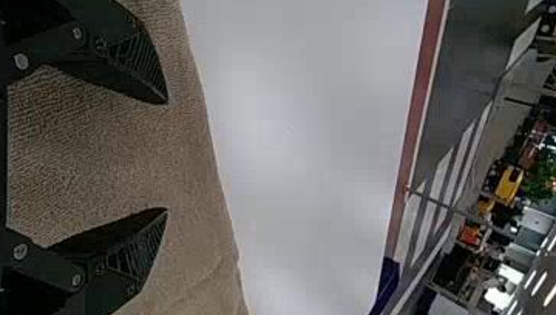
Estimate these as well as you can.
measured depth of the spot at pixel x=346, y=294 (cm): 69.0
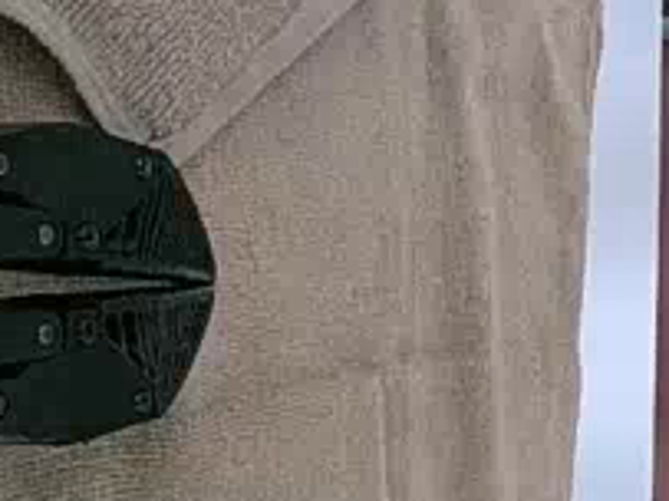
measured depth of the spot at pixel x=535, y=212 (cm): 34.9
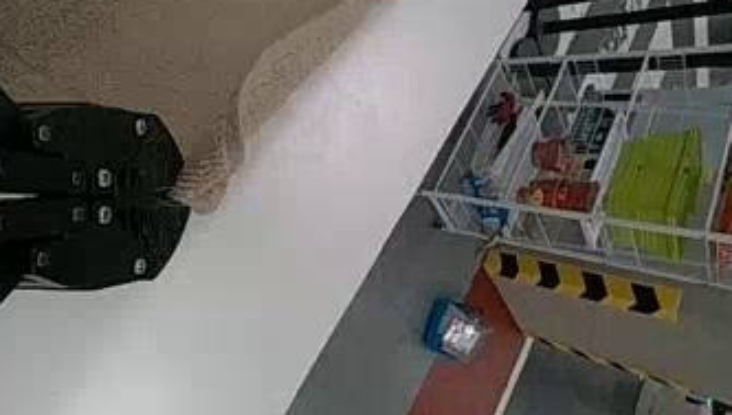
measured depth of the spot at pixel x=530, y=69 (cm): 225.1
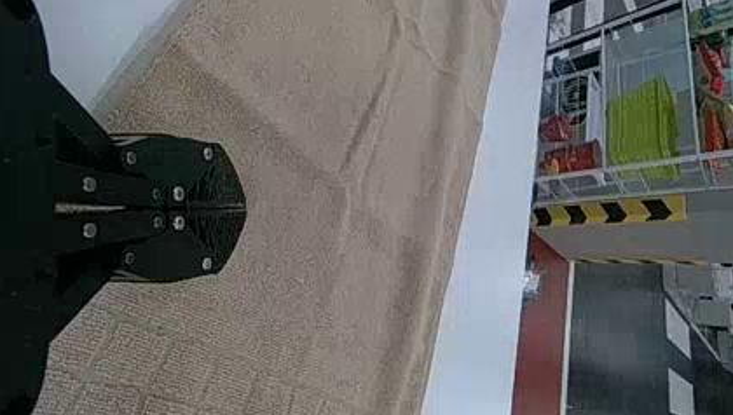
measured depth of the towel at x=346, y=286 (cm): 30.7
